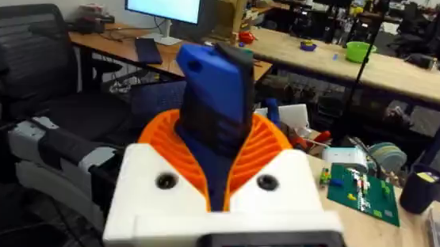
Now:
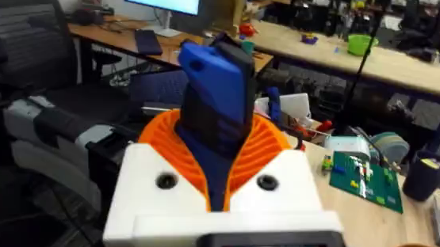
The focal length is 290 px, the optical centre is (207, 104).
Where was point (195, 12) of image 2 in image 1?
[195, 20]
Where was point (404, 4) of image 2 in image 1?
[402, 8]
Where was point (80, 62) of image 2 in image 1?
[80, 71]
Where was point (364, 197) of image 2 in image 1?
[361, 210]
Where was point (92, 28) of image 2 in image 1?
[93, 36]
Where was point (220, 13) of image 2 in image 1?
[219, 20]
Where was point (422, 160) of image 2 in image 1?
[418, 174]
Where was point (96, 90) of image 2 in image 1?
[96, 99]
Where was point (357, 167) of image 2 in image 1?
[355, 180]
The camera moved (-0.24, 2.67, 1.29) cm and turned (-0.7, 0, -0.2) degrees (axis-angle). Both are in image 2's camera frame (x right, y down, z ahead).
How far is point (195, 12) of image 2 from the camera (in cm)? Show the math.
Same point in image 1: (195, 20)
Lens distortion: small
Without the rotation = (195, 20) rotated by (0.7, 0, 0.2) degrees = (195, 16)
Shift in y = 16 − 12 = 4 px, too small to triangulate
Depth ≈ 184.9 cm
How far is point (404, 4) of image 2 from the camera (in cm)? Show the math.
Same point in image 1: (402, 8)
Lens distortion: small
Without the rotation = (402, 8) rotated by (0.7, 0, 0.2) degrees = (403, 5)
Shift in x = 403 − 404 = -1 px, too small to triangulate
Depth ≈ 582.9 cm
